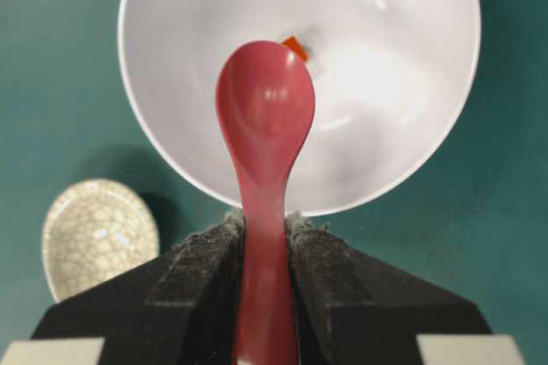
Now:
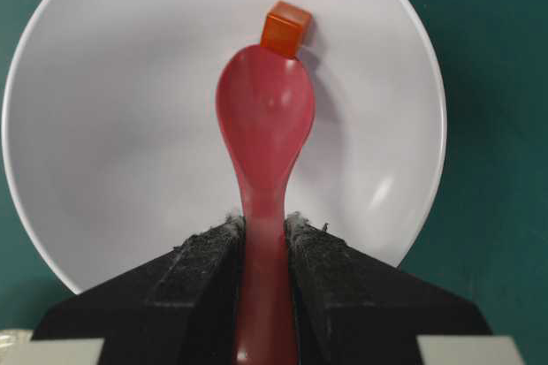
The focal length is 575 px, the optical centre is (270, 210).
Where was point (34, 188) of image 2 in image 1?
[139, 73]
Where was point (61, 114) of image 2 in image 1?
[164, 15]
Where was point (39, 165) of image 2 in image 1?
[144, 55]
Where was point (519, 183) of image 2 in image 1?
[537, 121]
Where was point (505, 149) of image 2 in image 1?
[530, 91]
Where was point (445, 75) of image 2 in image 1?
[491, 18]
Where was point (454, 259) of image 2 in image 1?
[469, 178]
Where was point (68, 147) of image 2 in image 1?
[166, 43]
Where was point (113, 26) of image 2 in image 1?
out of view
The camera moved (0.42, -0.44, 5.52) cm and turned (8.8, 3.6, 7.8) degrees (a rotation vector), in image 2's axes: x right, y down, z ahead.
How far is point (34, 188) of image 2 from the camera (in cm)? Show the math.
Same point in image 1: (139, 73)
Lens distortion: small
Corrected for the turn = (139, 73) rotated by (-8.8, -3.6, -7.8) degrees = (92, 183)
Shift in x = 92 - 34 = 58 px
Pixels from centre = 92 - 270 = -178 px
Depth = (focal length * move right - pixels from centre * move ahead) / shift = (575 * 0.42 - (-178) * 5.52) / 58 = (241.5 - (-982.56)) / 58 = 1224.06 / 58 = 21.1 cm
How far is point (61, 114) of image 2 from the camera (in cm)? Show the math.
Same point in image 1: (164, 15)
Lens distortion: small
Corrected for the turn = (164, 15) rotated by (-8.8, -3.6, -7.8) degrees = (112, 125)
Shift in x = 112 - 61 = 51 px
Pixels from centre = 112 - 270 = -158 px
Depth = (focal length * move right - pixels from centre * move ahead) / shift = (575 * 0.42 - (-158) * 5.52) / 51 = (241.5 - (-872.16)) / 51 = 1113.66 / 51 = 21.8 cm
